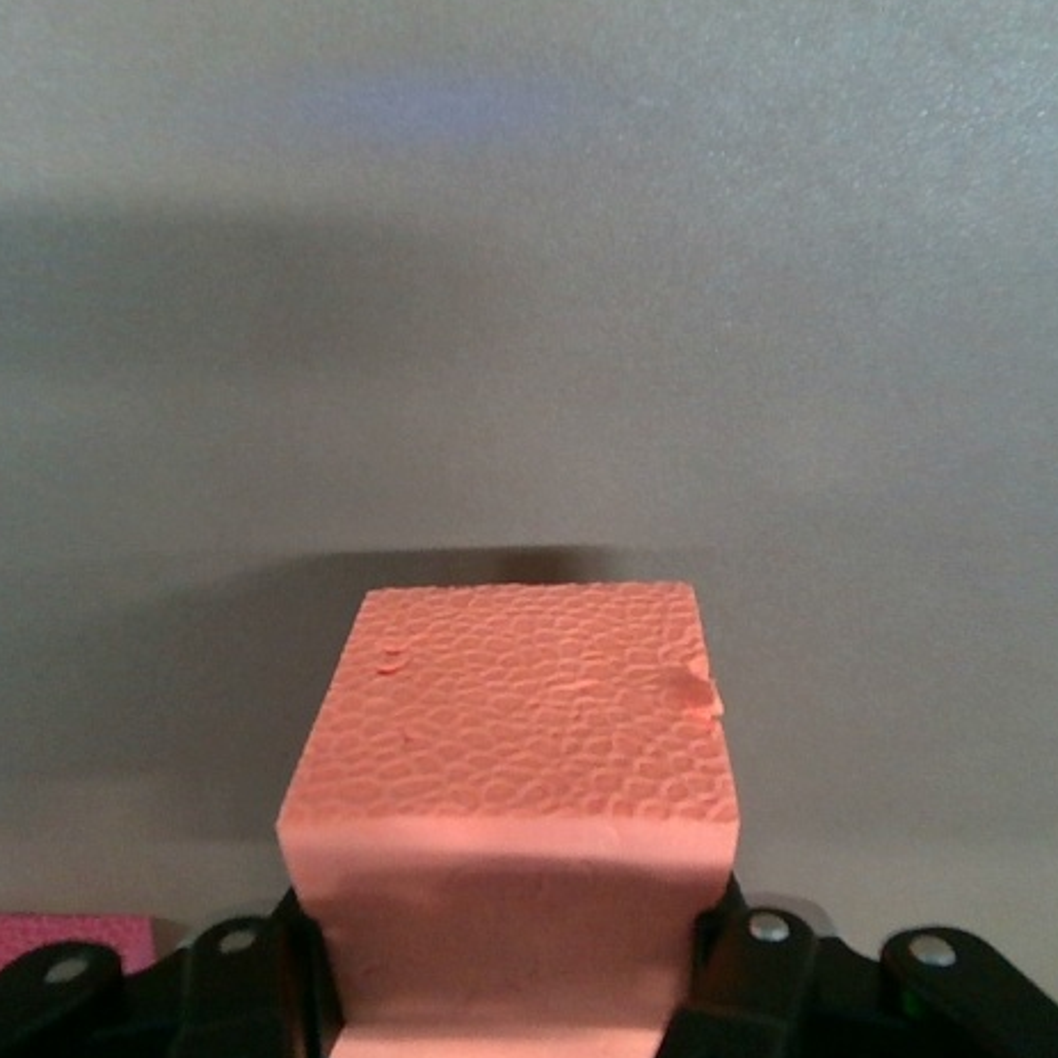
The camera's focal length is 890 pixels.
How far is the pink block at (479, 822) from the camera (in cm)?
11.3
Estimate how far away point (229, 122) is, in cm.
15.9
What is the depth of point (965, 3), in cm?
15.8
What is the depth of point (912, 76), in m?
0.162
